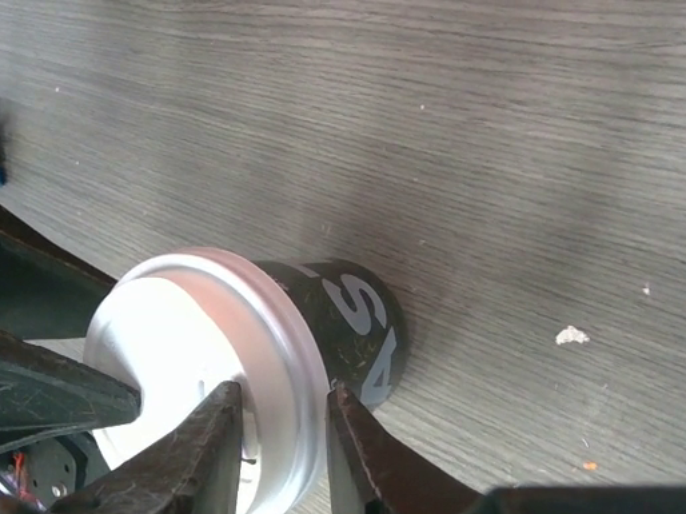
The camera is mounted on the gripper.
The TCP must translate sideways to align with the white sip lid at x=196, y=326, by 0.9 in left.
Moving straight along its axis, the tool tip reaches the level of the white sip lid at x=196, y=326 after 0.6 in.
